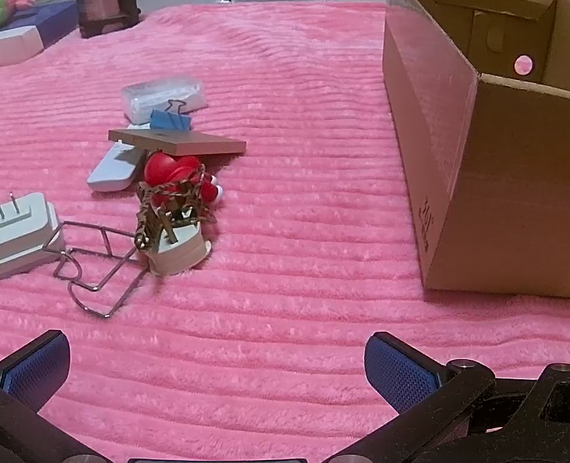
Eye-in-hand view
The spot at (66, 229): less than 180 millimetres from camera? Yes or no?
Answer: no
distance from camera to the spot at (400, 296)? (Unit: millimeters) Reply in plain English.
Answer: About 264 millimetres.
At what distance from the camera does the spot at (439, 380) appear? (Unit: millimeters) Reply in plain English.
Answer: It's roughly 96 millimetres from the lens.
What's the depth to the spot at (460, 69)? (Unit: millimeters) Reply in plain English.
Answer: Approximately 194 millimetres.
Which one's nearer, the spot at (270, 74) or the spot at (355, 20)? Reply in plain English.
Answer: It looks like the spot at (270, 74) is nearer.
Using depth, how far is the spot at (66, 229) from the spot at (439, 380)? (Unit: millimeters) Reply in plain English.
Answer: Just about 304 millimetres.
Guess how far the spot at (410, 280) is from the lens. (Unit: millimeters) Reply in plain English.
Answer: Maybe 273 millimetres.
